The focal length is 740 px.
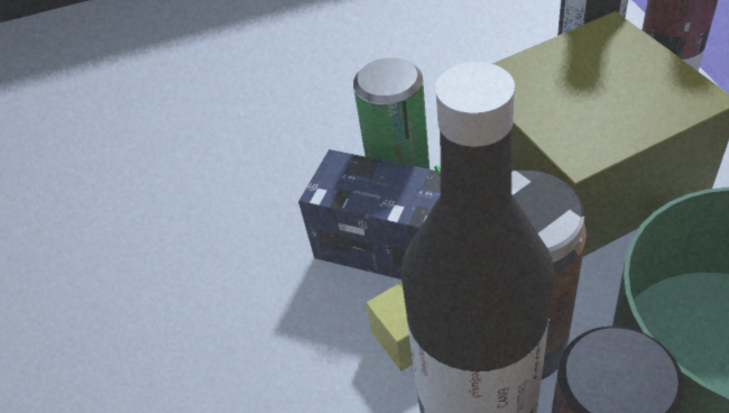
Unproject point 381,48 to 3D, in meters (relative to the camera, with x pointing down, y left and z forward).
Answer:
(-0.170, -0.019, 0.807)

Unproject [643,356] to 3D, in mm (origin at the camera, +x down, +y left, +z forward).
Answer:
(81, -151, 392)

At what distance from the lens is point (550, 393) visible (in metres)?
0.515

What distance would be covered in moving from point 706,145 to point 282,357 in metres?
0.366

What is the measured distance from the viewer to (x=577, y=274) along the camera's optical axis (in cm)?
44.5

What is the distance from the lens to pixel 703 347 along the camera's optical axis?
0.519 metres

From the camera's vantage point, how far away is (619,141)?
0.536 meters

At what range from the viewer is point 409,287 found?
35.8 centimetres

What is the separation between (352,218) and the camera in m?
0.560

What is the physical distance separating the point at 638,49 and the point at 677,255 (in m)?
0.176

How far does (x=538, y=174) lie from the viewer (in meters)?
0.449

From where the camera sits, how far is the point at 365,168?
0.585m

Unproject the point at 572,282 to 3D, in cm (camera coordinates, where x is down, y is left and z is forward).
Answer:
(4.6, -12.7, 44.5)

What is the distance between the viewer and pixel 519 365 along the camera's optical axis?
37.3 cm
